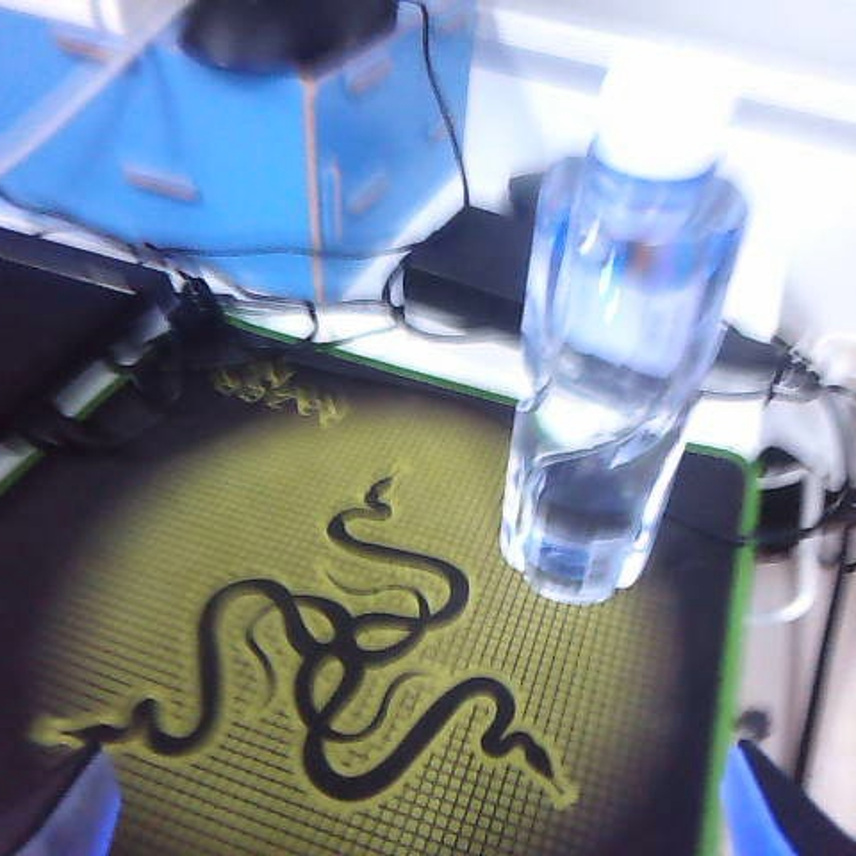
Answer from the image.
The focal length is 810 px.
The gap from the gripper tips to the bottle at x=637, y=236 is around 147 millimetres.
